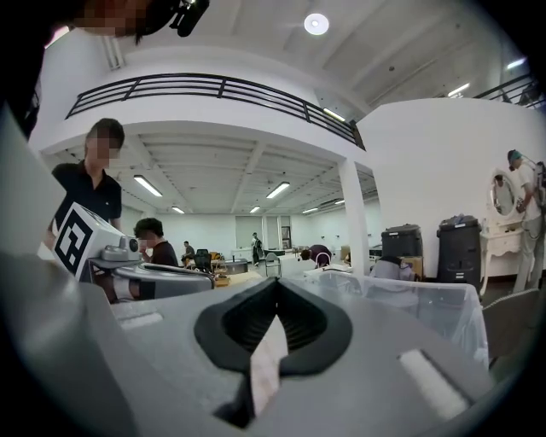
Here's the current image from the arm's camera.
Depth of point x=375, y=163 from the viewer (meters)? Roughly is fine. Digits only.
2.29
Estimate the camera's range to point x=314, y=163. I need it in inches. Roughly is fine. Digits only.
105
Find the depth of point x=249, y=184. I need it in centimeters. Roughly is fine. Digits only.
354
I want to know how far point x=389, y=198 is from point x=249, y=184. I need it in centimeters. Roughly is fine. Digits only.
339
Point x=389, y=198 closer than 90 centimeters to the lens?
no
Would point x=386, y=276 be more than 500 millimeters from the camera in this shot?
yes
